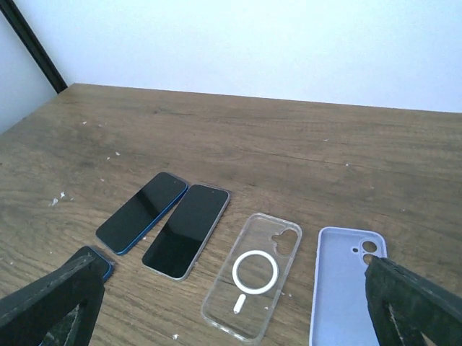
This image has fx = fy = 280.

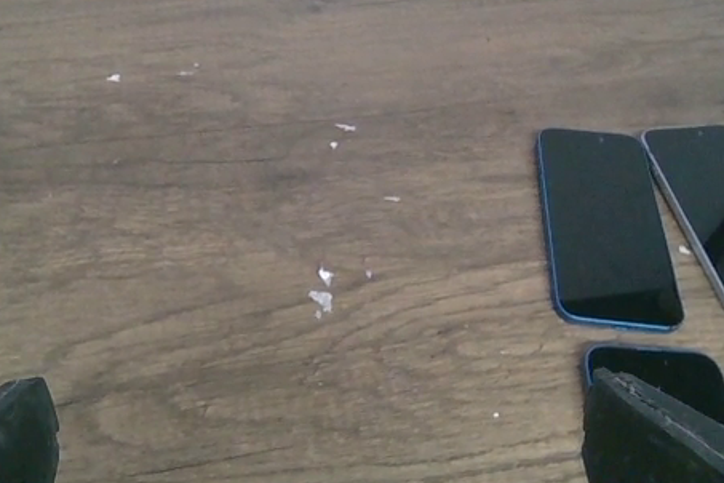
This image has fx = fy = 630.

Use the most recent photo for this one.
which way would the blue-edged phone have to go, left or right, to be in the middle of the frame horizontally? left
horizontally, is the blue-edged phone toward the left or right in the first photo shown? left
